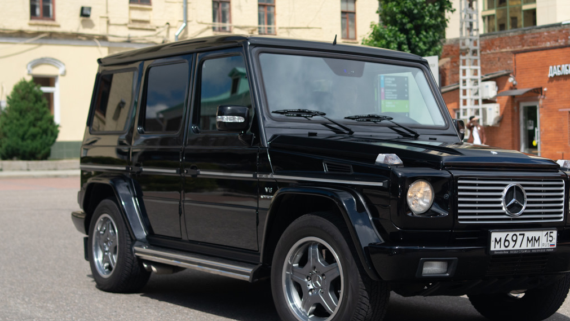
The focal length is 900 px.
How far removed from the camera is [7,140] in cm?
3659

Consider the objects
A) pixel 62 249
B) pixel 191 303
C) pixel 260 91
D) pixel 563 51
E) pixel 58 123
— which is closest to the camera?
pixel 260 91

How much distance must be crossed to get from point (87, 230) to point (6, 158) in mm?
29758

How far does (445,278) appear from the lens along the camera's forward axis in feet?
17.0

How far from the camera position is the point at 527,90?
3366 centimetres

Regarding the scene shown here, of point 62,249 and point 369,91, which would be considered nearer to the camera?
point 369,91

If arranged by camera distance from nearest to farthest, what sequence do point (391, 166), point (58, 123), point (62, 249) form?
point (391, 166) → point (62, 249) → point (58, 123)

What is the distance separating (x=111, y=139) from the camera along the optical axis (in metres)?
8.33

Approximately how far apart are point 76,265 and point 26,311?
9.53 feet

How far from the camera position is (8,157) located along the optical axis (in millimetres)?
36931

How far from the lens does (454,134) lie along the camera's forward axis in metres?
6.83

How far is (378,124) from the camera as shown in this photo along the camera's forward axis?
650 cm

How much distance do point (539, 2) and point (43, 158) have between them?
89.3ft

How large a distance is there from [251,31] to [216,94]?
34.9m

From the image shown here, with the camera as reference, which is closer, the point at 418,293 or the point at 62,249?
the point at 418,293

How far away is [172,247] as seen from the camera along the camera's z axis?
7.29m

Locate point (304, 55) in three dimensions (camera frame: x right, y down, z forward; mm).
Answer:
(145, -777, 6711)

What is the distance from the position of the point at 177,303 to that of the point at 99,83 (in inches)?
95.1

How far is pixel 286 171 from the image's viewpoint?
5.91 m

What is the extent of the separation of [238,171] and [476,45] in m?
21.5

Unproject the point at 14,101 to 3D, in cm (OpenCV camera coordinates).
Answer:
(-1053, -229, 3679)

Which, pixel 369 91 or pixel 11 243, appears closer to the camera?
pixel 369 91

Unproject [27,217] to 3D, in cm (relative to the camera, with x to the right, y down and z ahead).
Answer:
(-462, 104, 1686)
